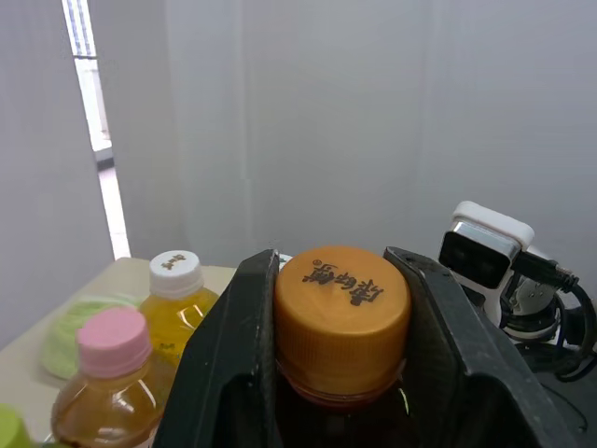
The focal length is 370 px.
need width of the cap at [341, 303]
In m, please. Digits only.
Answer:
0.027
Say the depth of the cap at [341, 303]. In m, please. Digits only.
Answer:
0.073
